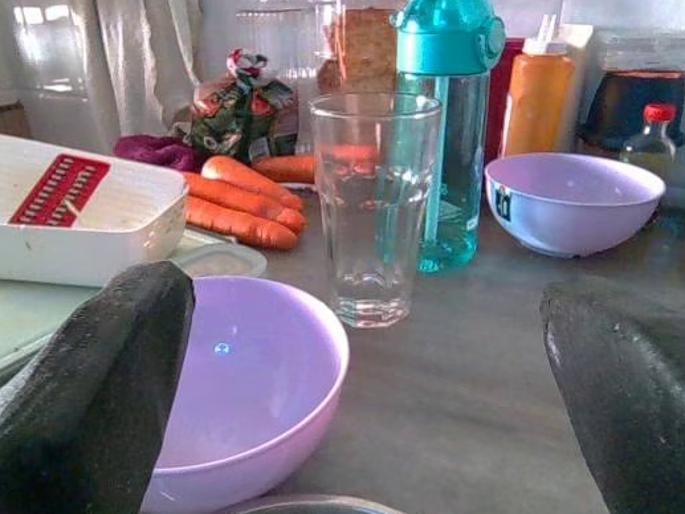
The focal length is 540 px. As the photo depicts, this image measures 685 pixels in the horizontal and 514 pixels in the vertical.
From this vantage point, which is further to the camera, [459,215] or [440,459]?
[459,215]

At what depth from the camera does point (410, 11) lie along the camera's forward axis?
0.37 meters

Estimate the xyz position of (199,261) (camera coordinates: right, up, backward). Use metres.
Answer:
(-0.099, -0.003, -0.365)

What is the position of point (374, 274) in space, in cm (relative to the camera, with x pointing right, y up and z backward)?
(2.0, -1.2, -35.2)

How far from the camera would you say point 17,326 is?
323 mm

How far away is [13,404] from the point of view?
0.06 meters

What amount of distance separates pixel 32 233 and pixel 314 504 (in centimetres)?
26.9

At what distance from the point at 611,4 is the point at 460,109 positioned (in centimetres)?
29.2

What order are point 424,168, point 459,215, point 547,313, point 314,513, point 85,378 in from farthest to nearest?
1. point 459,215
2. point 424,168
3. point 314,513
4. point 547,313
5. point 85,378

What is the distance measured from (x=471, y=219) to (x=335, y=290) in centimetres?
12.8

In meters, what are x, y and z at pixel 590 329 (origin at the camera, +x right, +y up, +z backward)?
(0.038, -0.011, -0.085)

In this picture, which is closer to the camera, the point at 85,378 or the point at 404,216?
the point at 85,378

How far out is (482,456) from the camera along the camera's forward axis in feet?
0.85

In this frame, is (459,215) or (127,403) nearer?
(127,403)

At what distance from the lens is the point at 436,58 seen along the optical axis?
1.205 feet

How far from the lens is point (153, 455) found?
0.08 metres

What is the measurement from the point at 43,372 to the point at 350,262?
293 mm

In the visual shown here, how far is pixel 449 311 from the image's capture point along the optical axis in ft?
1.24

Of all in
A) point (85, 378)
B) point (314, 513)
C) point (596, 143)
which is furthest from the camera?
point (596, 143)

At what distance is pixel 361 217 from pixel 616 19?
40.0 cm

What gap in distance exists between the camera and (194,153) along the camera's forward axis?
2.155 ft

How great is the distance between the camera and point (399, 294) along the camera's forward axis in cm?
36.0

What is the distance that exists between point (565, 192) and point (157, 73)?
2.139 ft
